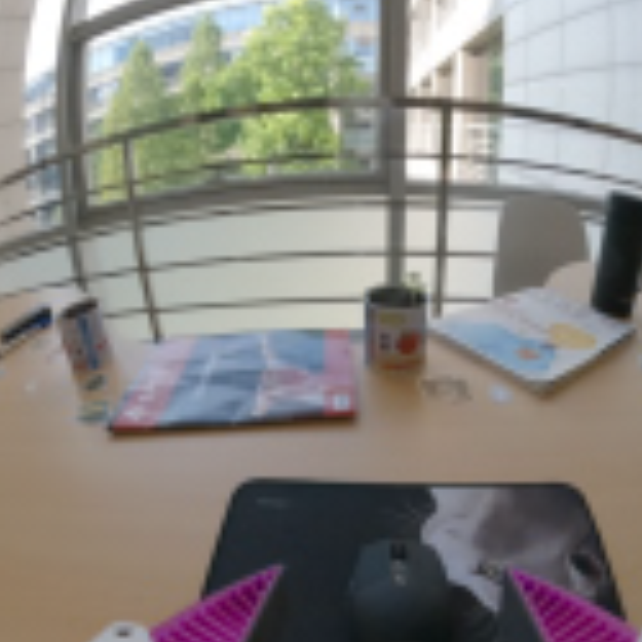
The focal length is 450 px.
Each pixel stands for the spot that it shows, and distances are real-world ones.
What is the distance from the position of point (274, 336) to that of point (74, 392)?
0.29 m

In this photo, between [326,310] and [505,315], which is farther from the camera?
[326,310]

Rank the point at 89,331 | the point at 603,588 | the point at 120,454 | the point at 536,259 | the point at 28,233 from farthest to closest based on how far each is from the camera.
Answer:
the point at 28,233 > the point at 536,259 > the point at 89,331 > the point at 120,454 > the point at 603,588

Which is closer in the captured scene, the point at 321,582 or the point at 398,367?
the point at 321,582

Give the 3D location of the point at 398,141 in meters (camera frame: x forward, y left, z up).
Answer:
(1.702, -0.280, 0.739)

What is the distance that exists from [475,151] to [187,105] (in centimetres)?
122.7

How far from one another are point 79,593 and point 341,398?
320mm

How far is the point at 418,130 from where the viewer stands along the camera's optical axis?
1.68 meters

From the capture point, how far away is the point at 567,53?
1.67 metres

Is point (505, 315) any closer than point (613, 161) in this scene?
Yes

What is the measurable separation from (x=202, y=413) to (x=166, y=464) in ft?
0.24

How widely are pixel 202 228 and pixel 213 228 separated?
0.05 metres

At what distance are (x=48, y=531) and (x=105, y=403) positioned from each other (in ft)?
0.67

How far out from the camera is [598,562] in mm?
249

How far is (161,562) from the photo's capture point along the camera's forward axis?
0.971ft

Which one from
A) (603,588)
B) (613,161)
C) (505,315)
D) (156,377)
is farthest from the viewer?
(613,161)

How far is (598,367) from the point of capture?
0.50 meters

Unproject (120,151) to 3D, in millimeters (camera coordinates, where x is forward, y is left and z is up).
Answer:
(1805, 934, 813)

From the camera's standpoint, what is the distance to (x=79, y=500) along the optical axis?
1.181 ft

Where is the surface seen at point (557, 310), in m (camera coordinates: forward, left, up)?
(0.647, -0.371, 0.029)

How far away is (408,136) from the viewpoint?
5.548ft

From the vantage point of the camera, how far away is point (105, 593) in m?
0.27

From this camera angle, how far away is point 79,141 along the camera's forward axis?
1829 mm
